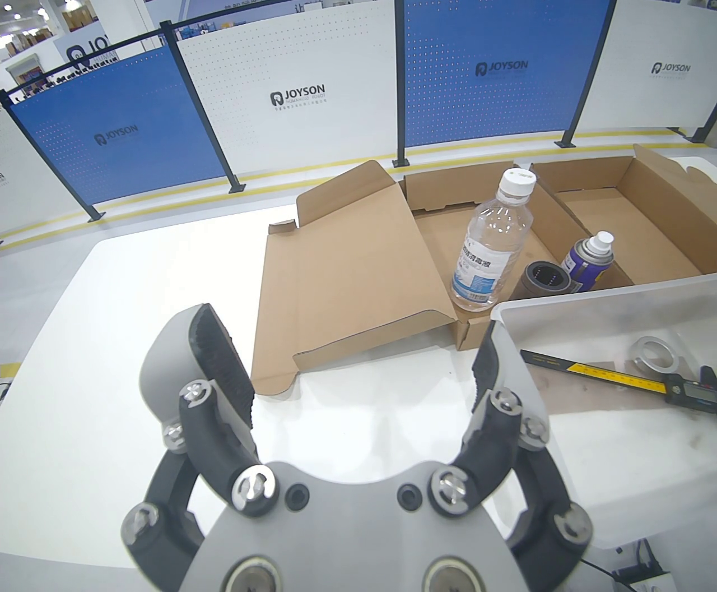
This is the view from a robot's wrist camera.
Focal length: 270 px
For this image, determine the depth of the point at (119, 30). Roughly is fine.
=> 1468 mm.
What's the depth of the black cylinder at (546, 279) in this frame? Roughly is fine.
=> 326 mm.
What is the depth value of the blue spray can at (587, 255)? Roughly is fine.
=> 292 mm.
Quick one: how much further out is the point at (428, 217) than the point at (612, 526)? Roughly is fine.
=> 290 mm.
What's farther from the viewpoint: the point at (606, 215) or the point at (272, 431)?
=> The point at (606, 215).
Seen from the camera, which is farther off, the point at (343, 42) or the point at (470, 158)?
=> The point at (470, 158).
